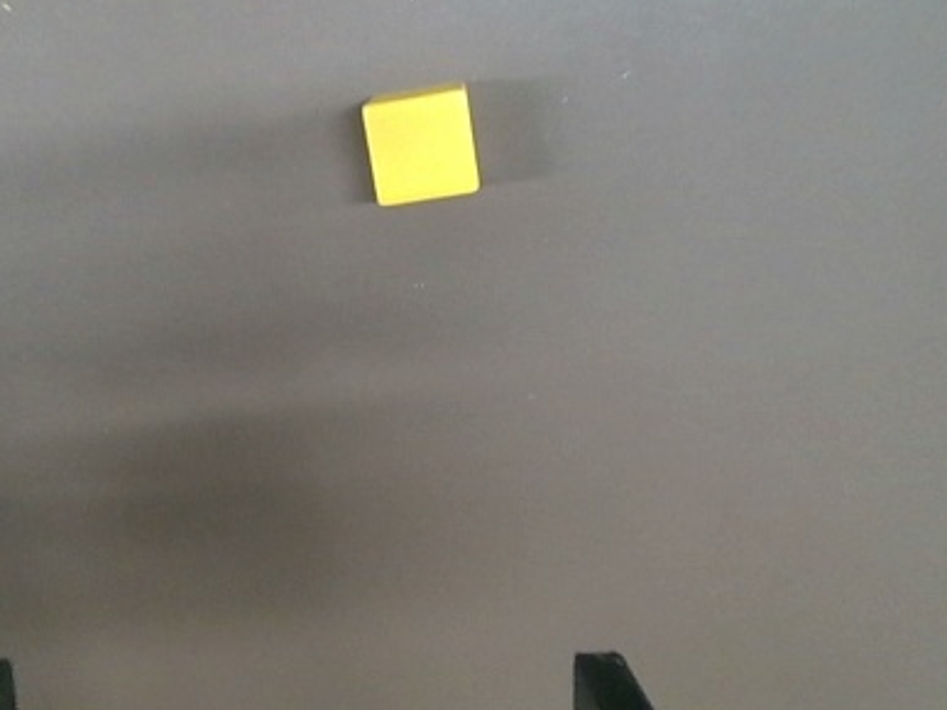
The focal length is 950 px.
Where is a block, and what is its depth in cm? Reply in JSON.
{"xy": [419, 128], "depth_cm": 45.7}
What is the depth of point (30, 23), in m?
0.500
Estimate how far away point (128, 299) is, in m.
0.545
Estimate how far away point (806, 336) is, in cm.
50.8
